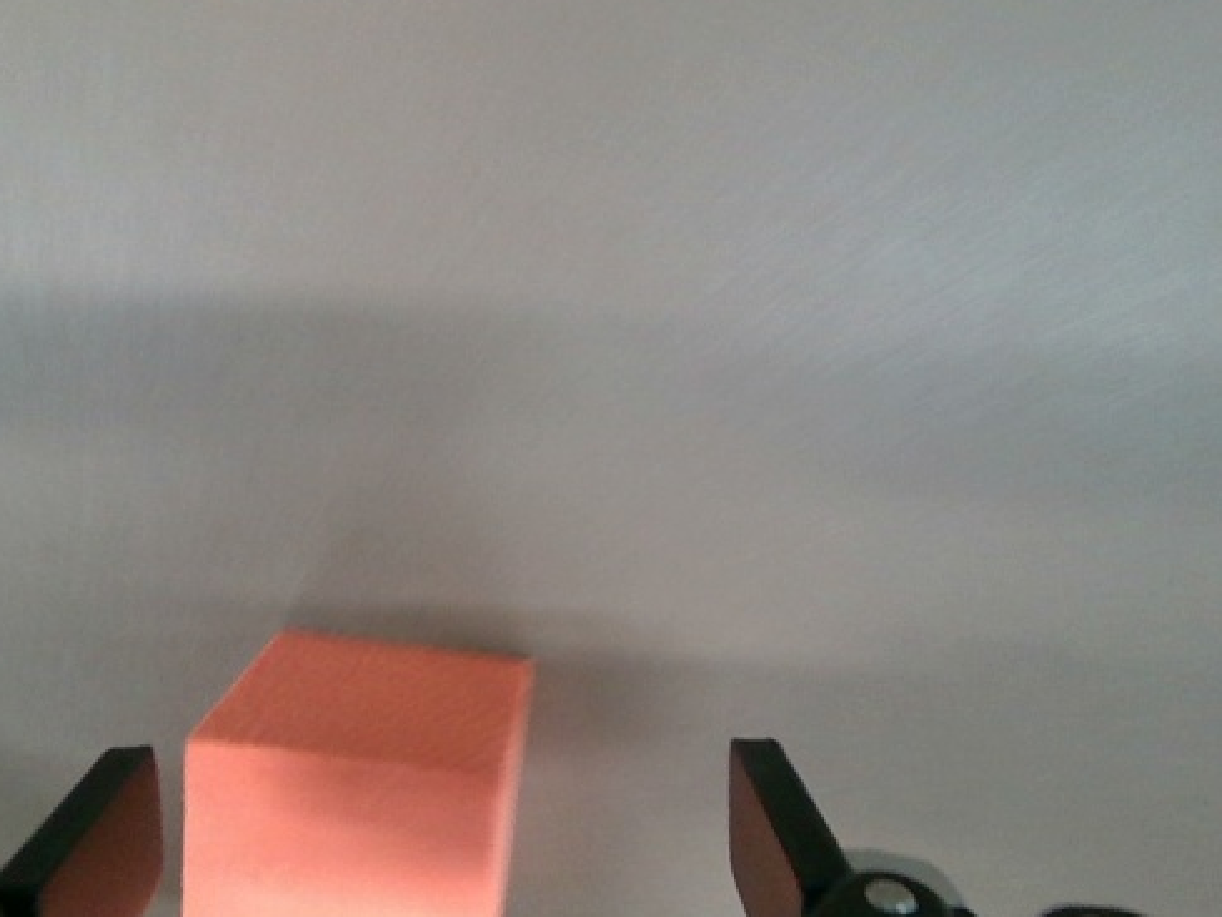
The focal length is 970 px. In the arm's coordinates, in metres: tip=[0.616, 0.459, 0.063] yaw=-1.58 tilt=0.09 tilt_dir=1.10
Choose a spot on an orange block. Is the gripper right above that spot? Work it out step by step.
Orange block: at (359, 818)
Spot straight below the gripper: (454, 731)
Offset right in the image: about -0.015 m
Offset up in the image: about -0.011 m
Image right, in the arm's axes = (cos(yaw), sin(yaw)) = (cos(-1.58), sin(-1.58)) = (-0.009, -1.000)
Image up, in the arm's axes = (-sin(yaw), cos(yaw)) = (1.000, -0.009)
Move = offset right * image right + offset up * image up = -0.015 * (-0.009, -1.000) + (-0.011) * (1.000, -0.009) = (-0.011, 0.015) m
Target = tip + move = (0.616, 0.459) + (-0.011, 0.015) = (0.605, 0.474) m
Length of the move = sqrt((-0.011)^2 + 0.015^2) = 0.019 m
Lined up (within 0.02 m)? 0.019 < 0.02, so yes
